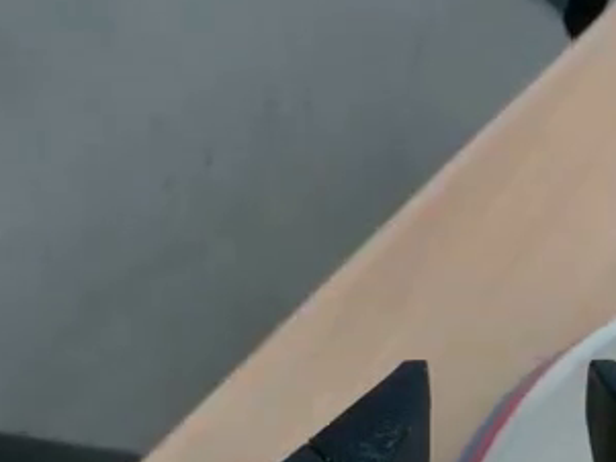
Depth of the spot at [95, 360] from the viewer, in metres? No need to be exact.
1.20 m
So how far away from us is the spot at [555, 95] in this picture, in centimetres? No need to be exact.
27 cm
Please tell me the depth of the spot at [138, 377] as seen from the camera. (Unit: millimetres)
1187 mm
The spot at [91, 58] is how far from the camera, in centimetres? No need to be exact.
145 cm
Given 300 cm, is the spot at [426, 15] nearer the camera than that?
yes
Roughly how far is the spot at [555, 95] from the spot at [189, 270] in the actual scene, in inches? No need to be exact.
41 in
